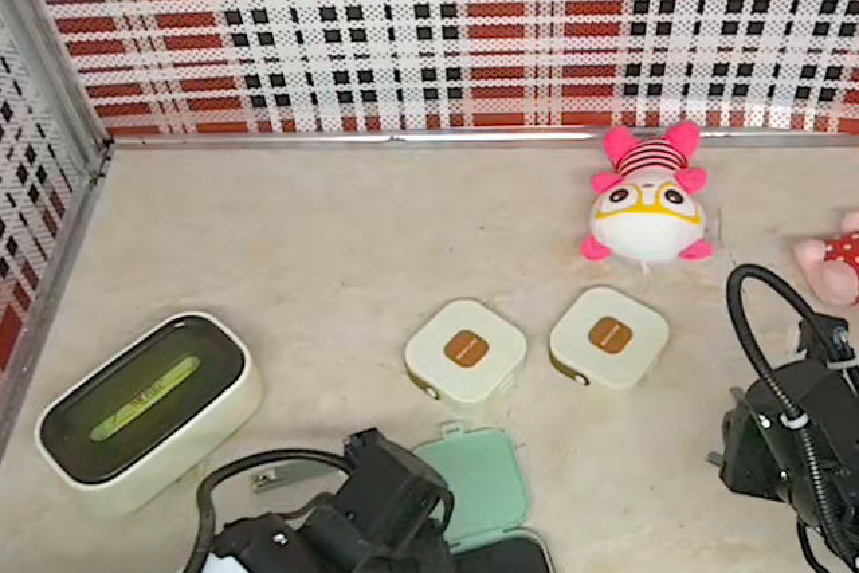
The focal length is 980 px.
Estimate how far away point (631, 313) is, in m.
1.052
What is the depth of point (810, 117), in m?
1.266
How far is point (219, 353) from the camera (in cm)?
97.0
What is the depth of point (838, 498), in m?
0.628
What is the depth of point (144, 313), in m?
1.085
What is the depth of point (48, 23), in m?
1.124
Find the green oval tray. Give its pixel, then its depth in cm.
(163, 405), 93.5 cm
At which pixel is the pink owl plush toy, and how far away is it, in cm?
(647, 211), 107.3 cm
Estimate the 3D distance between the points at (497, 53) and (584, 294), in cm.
34.1
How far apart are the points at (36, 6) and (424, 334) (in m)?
0.570
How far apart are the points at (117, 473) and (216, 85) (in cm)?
52.4
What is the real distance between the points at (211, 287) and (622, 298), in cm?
45.8
